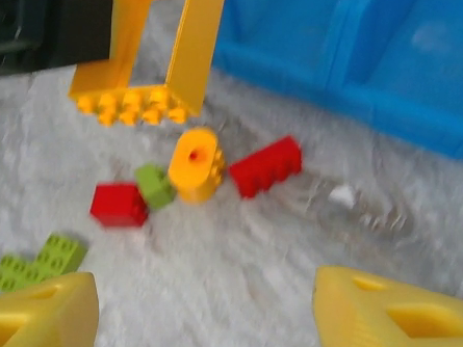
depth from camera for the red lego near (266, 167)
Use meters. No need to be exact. 0.34
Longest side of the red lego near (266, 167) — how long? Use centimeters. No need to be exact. 6
